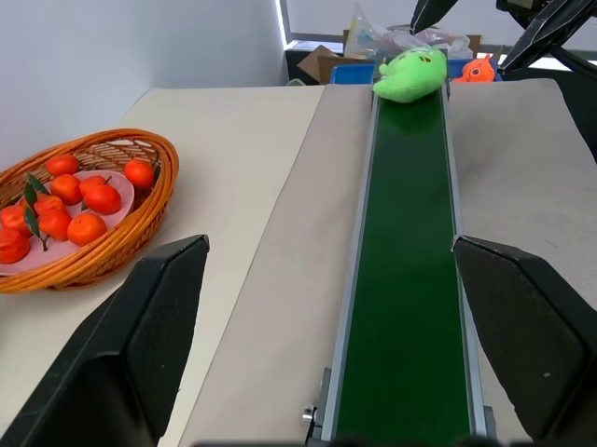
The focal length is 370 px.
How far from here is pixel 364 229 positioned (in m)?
0.325

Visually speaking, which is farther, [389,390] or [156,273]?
[389,390]

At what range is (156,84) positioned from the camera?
78.8cm

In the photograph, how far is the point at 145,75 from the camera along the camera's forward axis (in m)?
0.760

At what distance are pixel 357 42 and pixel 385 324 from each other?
1.076 metres

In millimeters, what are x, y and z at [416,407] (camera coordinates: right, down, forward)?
(71, 109, 219)

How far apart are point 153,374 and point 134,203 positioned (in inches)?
17.40

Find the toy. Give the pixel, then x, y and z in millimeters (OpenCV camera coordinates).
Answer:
[410, 74], at (140, -187, 456)

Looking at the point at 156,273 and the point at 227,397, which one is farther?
the point at 227,397

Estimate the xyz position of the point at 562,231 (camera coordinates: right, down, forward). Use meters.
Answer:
(0.265, 0.006, 0.367)

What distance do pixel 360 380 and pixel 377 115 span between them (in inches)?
13.08

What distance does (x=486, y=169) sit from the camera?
1.467 ft

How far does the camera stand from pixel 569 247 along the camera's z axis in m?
0.352

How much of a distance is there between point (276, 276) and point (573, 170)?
36.5cm

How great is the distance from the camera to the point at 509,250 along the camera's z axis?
8.2 centimetres

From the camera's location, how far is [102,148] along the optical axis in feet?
1.727

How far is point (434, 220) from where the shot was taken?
1.047 ft

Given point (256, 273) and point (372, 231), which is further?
point (256, 273)
